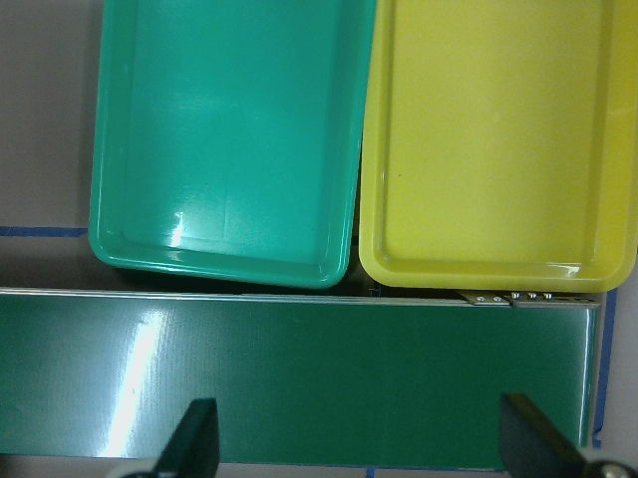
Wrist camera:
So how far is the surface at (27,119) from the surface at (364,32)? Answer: roughly 34.3 centimeters
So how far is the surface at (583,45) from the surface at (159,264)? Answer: roughly 46.3 centimeters
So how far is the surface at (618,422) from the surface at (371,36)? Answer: roughly 46.7 centimeters
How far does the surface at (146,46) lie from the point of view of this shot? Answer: roughly 45.0 centimeters
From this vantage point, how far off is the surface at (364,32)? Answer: roughly 42.2 centimeters
